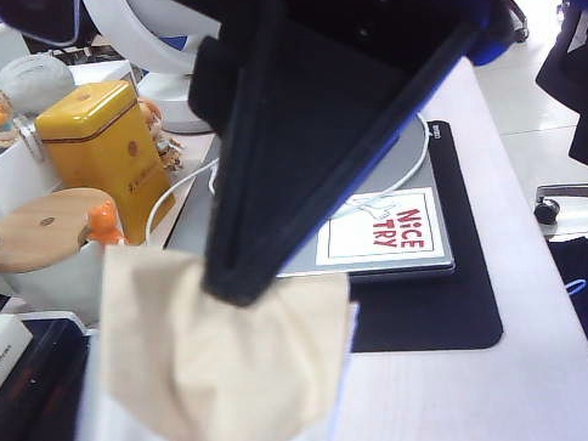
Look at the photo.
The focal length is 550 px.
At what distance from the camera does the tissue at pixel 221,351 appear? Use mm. The camera sees the tissue at pixel 221,351 at a depth of 97 mm.
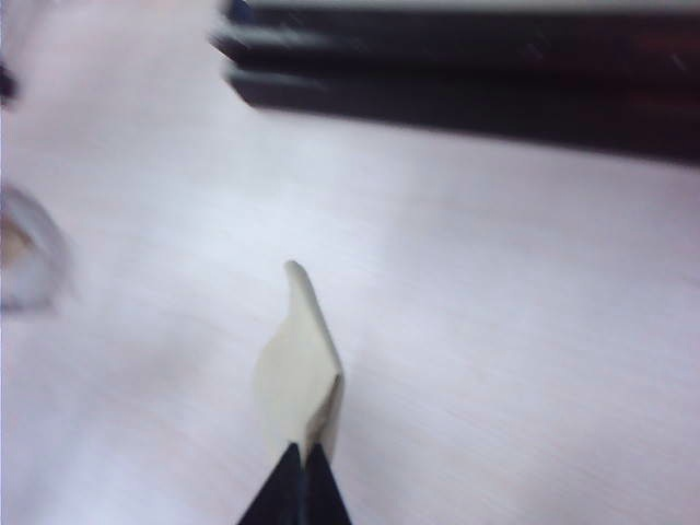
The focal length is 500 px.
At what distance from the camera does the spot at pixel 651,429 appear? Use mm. The camera sees the spot at pixel 651,429 at a depth of 183 mm.
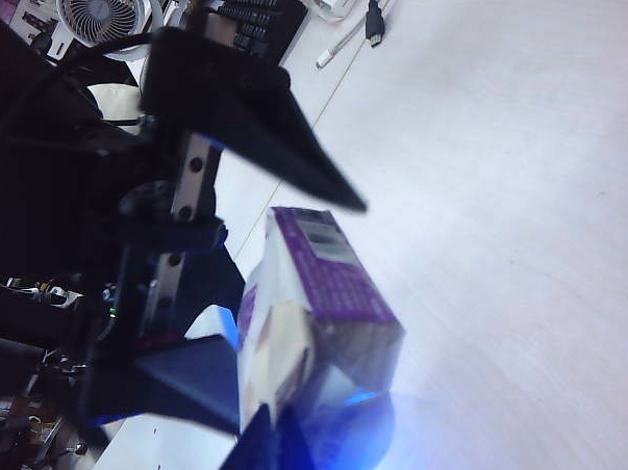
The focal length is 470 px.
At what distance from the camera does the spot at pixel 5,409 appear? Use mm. The camera sees the spot at pixel 5,409 at a depth of 2939 mm.
